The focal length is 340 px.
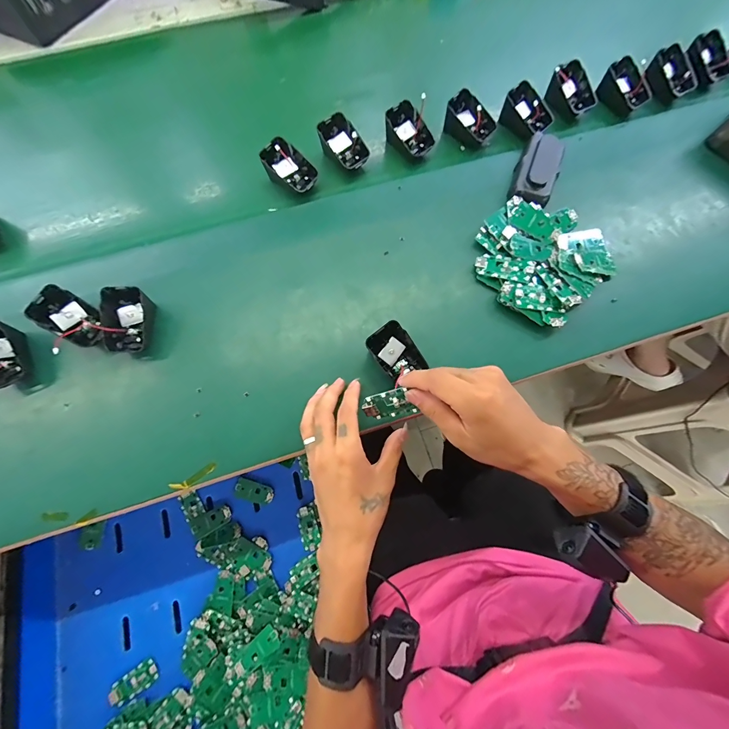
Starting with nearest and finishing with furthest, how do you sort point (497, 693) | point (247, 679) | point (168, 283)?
1. point (497, 693)
2. point (168, 283)
3. point (247, 679)

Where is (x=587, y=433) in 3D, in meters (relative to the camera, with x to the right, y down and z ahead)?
(0.685, 0.211, 1.040)

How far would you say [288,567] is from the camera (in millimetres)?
525

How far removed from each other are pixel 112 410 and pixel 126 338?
81 mm

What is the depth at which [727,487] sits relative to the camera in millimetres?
833

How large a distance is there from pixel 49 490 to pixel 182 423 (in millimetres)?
141

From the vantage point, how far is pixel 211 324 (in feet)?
1.304

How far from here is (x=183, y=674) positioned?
19.38 inches

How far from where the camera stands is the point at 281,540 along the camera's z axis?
1.766ft

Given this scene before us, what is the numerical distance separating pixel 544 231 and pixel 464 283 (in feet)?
0.395

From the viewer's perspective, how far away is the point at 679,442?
3.459 feet

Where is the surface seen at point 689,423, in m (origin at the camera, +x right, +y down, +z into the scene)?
(0.724, 0.131, 0.754)

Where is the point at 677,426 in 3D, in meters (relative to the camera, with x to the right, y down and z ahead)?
(0.742, 0.146, 0.803)

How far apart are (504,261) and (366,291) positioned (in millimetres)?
170

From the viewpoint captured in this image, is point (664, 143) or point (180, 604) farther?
point (180, 604)

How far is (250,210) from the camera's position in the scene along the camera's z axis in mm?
448

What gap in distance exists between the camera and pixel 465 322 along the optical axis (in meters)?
0.400

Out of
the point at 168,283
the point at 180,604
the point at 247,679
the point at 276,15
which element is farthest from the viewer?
the point at 276,15

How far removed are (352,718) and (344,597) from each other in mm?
103

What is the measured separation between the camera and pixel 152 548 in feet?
1.755

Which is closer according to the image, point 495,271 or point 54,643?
point 495,271

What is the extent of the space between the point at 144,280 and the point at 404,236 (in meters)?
0.316
